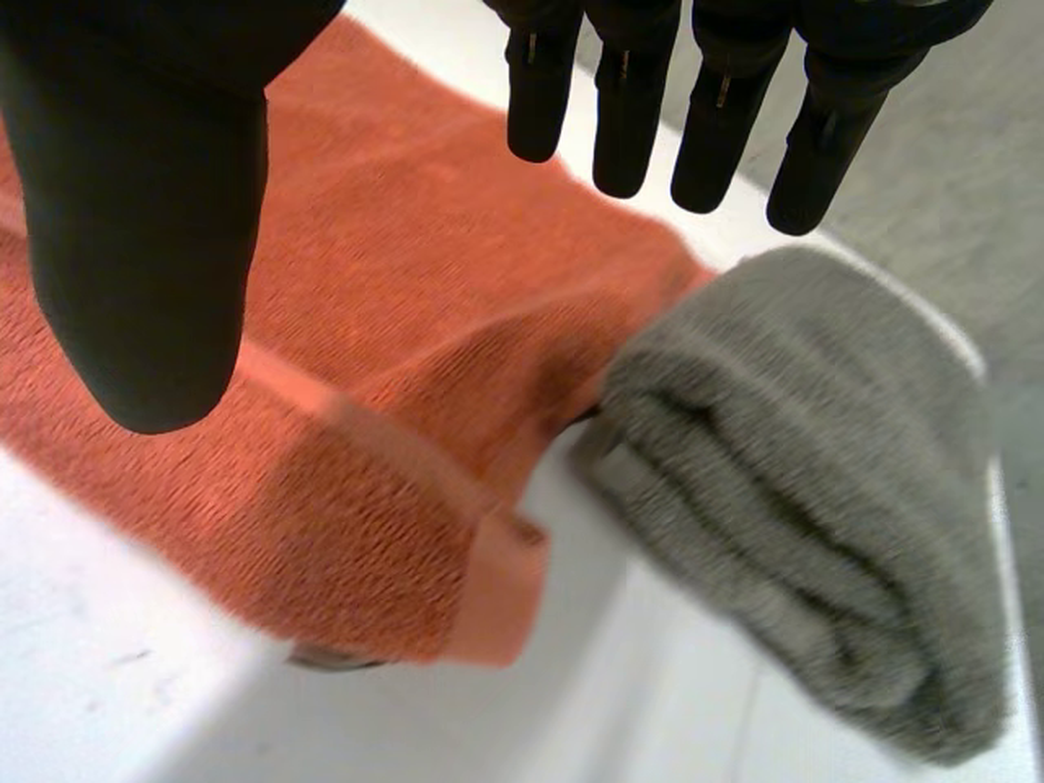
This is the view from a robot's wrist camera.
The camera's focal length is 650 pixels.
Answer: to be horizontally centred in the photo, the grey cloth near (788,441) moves left.
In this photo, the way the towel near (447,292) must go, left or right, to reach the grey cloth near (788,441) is right.
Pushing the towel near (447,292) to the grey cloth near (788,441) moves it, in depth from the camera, closer
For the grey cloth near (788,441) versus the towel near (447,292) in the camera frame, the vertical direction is down.
